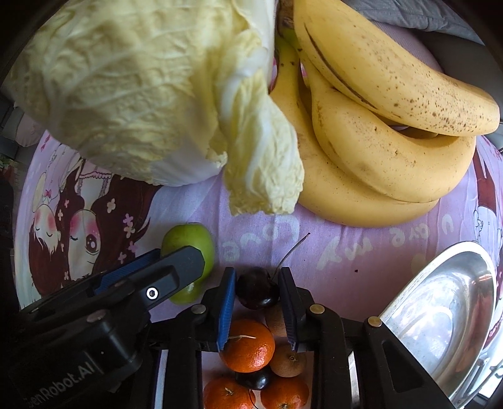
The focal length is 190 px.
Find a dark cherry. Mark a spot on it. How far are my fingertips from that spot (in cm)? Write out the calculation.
Where the fingertips would meet: at (256, 274), depth ≈ 12.9 cm
Dark cherry: at (257, 288), depth ≈ 11.0 cm
Forward = object depth - fingertip depth = 11.0 - 12.9 = -1.9 cm
Right of the fingertips ≈ 0.0 cm
Down from the fingertips ≈ 0.3 cm
Straight-line distance = √(forward² + right² + down²) = √((-1.9)² + 0.0² + 0.3²) = 1.9 cm
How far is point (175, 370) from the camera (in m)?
0.043
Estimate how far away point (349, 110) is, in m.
0.067
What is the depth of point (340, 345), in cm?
5.4
